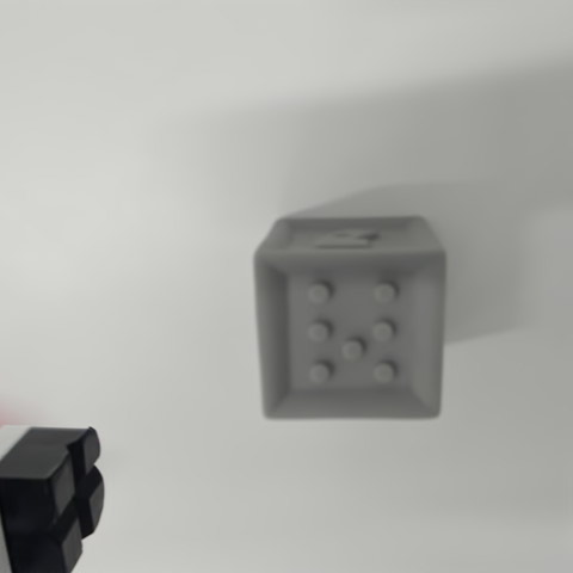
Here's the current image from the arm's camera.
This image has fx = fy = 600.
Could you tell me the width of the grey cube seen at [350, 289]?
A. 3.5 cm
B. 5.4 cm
B
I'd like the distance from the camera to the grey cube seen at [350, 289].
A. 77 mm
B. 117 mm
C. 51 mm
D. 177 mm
D
